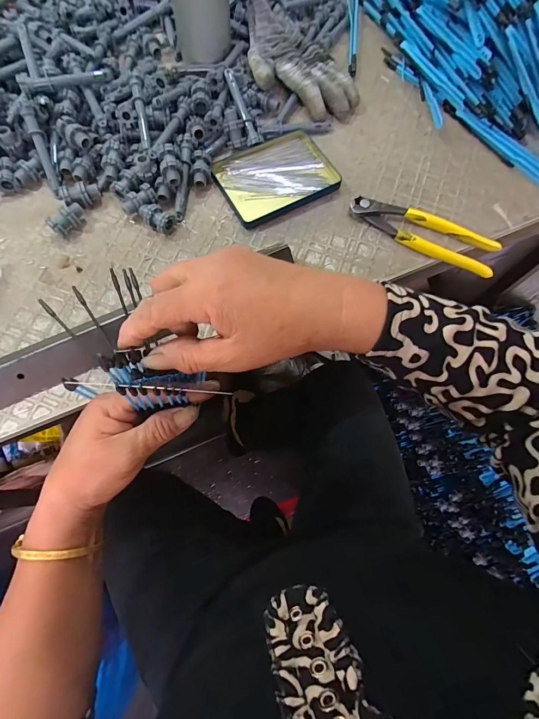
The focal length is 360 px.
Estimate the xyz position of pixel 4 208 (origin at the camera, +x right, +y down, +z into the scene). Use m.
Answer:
(-0.296, -0.168, 0.398)

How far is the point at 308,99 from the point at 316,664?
0.54 meters

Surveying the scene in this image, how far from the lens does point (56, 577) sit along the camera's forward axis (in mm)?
244

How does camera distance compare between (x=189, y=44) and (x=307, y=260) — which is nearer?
(x=307, y=260)

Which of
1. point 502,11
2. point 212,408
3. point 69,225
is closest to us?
point 69,225

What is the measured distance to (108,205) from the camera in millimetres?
405

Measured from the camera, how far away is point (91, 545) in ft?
0.88

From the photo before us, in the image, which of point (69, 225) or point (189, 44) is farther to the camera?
point (189, 44)

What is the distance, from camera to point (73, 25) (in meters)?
0.45

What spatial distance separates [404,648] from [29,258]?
21.47 inches

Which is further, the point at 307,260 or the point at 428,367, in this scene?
the point at 307,260

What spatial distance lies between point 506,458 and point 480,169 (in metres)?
0.36

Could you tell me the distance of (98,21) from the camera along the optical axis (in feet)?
1.51

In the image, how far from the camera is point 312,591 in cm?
24.9

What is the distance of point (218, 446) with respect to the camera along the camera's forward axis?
1066 mm

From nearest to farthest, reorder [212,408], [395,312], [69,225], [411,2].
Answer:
[395,312]
[69,225]
[411,2]
[212,408]

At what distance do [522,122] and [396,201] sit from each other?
201mm

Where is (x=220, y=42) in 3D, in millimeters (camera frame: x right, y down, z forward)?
(-62, -399, 448)

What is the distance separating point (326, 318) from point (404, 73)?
470 millimetres

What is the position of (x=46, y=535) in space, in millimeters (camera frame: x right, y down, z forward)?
(-154, 121, 246)

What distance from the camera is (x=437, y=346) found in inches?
8.82

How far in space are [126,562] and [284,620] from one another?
1.143ft

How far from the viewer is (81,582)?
0.26 metres
